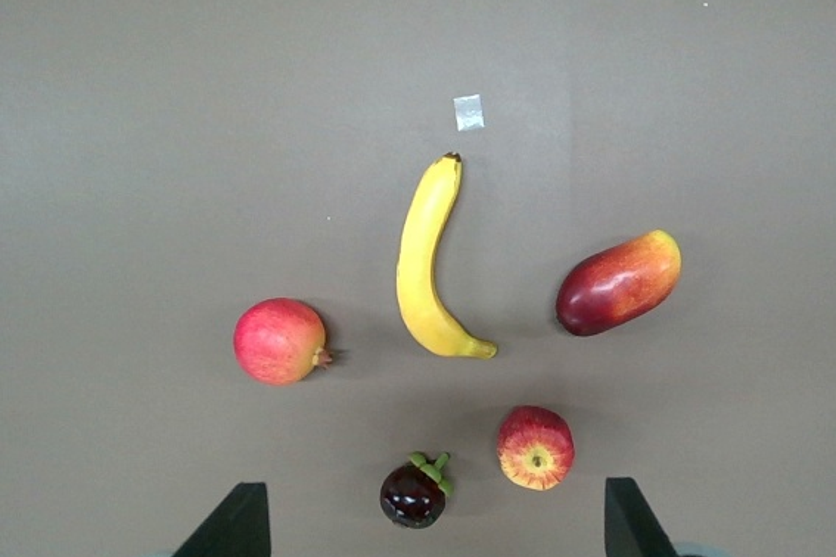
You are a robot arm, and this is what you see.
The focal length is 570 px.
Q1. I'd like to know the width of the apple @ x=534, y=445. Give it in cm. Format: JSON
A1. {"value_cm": 6.6}

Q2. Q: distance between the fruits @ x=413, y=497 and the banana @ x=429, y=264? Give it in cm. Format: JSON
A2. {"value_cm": 21.2}

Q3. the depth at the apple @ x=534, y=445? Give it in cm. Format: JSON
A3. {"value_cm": 48.7}

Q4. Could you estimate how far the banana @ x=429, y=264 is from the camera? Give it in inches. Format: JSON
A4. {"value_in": 20.2}

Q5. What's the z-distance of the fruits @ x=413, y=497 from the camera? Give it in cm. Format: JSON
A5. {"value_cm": 51.7}

